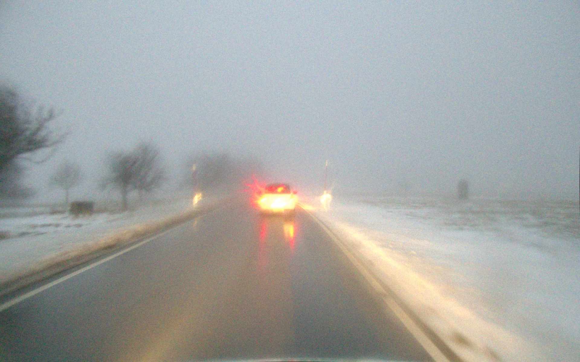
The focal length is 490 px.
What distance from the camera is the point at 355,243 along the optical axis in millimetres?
12044

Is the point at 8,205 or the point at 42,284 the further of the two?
the point at 8,205

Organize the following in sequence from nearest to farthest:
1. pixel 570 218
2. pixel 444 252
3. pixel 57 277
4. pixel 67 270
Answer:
pixel 57 277
pixel 67 270
pixel 444 252
pixel 570 218

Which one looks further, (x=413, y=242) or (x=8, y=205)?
(x=8, y=205)

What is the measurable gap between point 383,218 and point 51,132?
43.5ft

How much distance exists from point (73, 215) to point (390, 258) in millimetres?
17058

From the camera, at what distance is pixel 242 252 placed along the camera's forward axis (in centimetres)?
1021

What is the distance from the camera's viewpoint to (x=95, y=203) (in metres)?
22.4

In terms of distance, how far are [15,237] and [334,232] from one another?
8950 millimetres

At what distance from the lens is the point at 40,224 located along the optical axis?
62.1 feet

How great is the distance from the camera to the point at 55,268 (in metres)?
8.26

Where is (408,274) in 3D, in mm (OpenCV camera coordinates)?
(1882, 1510, 8037)

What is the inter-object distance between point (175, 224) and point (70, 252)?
7321 mm

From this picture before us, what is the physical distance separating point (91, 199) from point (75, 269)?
49.7ft

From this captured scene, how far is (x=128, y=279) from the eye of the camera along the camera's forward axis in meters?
7.27

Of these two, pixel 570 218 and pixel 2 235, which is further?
pixel 570 218

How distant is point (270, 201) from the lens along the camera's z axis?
70.6 ft

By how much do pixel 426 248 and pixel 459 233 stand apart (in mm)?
4069

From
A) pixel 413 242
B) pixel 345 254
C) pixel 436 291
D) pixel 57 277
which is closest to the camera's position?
pixel 436 291

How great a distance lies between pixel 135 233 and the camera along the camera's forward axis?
13.0 m

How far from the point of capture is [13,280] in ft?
23.0

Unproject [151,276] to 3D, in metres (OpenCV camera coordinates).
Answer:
(-2.25, 1.47, 7.65)

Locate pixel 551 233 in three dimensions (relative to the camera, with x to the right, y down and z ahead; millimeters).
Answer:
(7829, 1622, 14869)
